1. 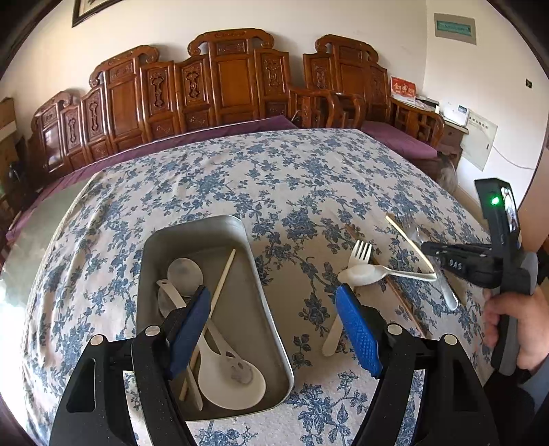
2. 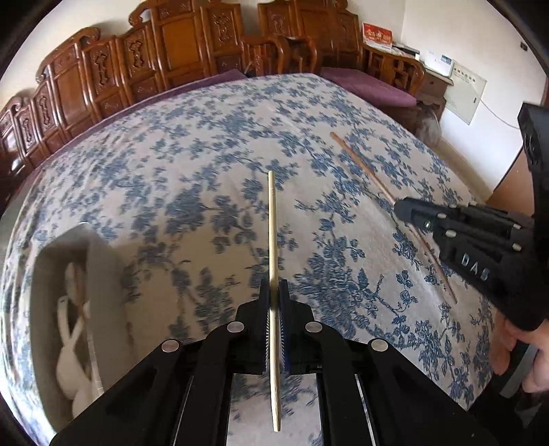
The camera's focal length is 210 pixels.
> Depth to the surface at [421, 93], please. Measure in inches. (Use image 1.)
Looks like 50.4 inches.
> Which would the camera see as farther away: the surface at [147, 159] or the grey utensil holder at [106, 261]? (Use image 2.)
the surface at [147, 159]
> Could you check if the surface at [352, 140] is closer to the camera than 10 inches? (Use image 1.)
no
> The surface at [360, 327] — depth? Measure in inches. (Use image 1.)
Close to 3.2 inches.
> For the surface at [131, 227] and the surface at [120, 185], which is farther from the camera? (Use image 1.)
The more distant is the surface at [120, 185].
